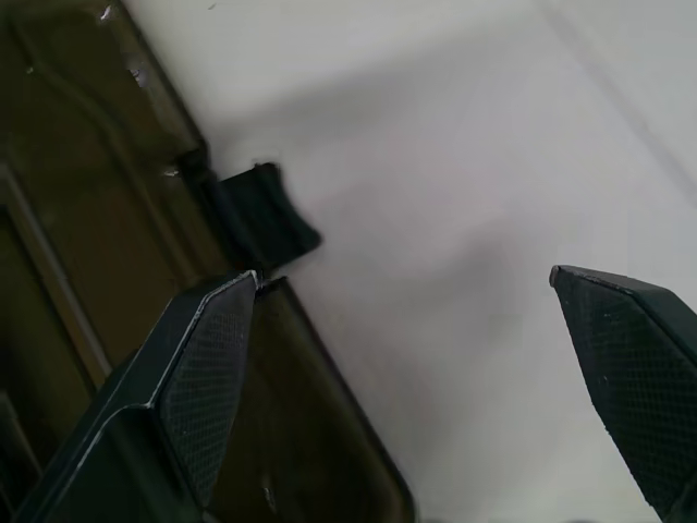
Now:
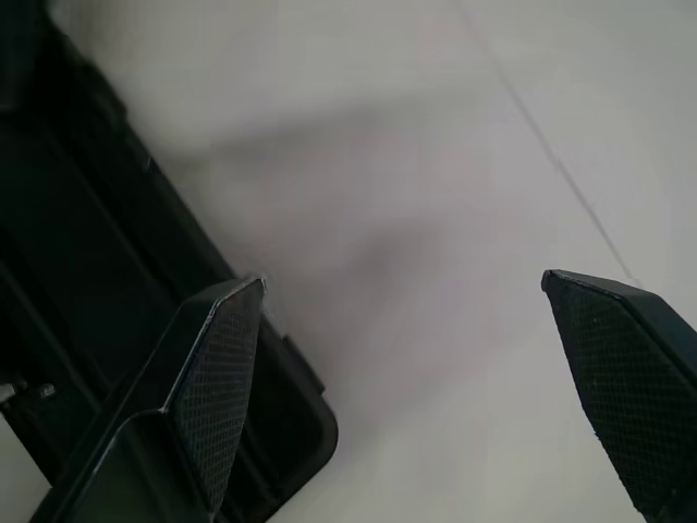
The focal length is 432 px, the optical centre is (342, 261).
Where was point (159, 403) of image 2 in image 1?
on the gripper
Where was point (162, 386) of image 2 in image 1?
on the gripper
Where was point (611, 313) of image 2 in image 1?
on the gripper
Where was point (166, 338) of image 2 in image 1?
on the gripper
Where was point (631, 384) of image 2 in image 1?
on the gripper
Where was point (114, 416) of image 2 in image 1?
on the gripper
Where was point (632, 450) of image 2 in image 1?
on the gripper
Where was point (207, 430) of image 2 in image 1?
on the gripper
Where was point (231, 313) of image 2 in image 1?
on the gripper
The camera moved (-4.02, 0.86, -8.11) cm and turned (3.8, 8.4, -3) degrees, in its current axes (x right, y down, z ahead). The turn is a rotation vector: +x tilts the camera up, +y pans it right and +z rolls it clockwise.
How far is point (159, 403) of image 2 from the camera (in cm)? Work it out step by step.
Match in image 1: it moves with the camera, so can't triangulate
Estimated depth: about 5.6 cm
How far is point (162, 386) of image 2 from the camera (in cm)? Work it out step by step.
Match in image 1: it moves with the camera, so can't triangulate
Estimated depth: about 5.8 cm
